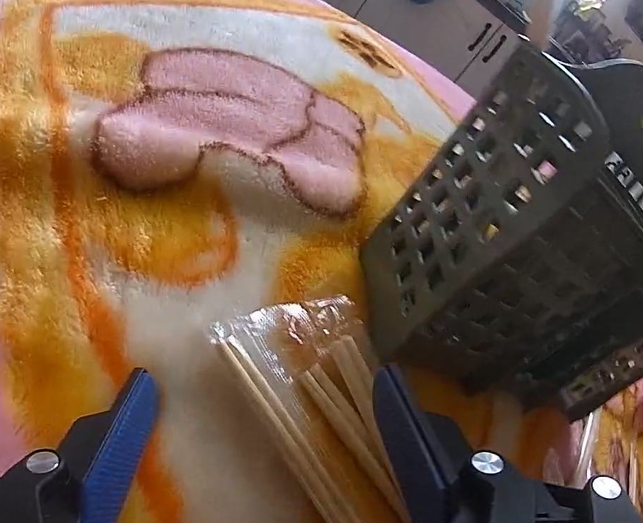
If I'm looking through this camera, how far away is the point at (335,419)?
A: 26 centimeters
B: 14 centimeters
B
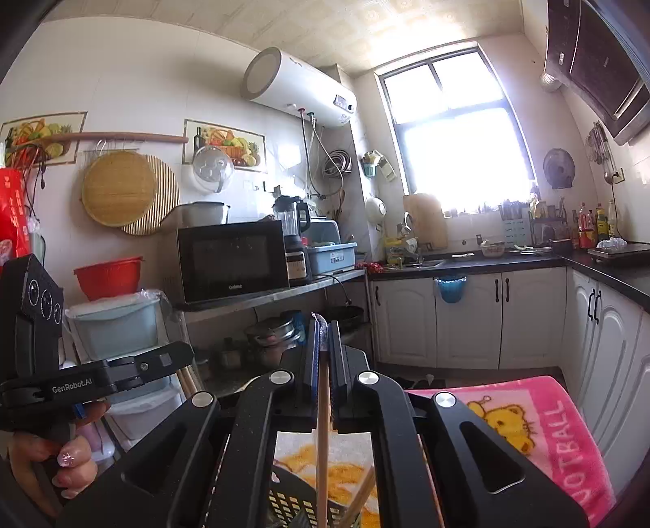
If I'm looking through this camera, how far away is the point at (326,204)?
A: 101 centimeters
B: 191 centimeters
B
